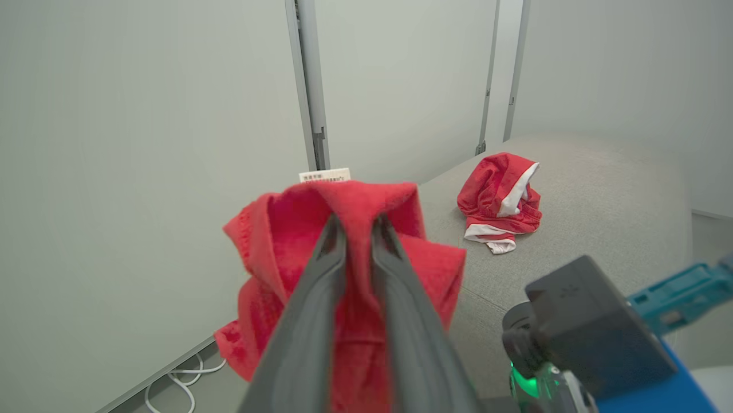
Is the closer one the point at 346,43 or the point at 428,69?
the point at 346,43

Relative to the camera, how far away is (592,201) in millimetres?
565

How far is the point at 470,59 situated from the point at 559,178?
739 millimetres

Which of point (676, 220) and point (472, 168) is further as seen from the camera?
point (472, 168)

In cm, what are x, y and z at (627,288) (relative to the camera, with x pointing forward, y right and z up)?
(37.4, 36.4, -12.5)

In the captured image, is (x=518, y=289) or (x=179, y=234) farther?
(x=179, y=234)

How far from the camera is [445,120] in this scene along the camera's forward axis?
1178mm

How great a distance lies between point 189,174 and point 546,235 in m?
0.672

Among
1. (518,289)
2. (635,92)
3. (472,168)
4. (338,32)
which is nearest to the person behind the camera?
(518,289)

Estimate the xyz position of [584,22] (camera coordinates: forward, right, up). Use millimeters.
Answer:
(1005, 819, 661)

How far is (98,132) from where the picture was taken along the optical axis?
426 mm

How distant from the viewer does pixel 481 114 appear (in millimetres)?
1406

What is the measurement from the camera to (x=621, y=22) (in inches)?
36.38

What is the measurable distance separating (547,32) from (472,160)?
0.726 m

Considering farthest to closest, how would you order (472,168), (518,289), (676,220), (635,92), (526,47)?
(526,47), (635,92), (472,168), (676,220), (518,289)

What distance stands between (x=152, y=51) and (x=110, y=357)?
57.8cm

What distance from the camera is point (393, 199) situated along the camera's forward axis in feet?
0.309

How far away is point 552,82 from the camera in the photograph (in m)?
1.165

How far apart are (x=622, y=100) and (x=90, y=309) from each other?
1.638 m

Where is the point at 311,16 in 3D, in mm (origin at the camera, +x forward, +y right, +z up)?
(633, -127, 418)

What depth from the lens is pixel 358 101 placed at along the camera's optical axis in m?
0.809

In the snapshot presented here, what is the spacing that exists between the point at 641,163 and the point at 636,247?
0.486 meters

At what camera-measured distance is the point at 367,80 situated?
2.655 feet
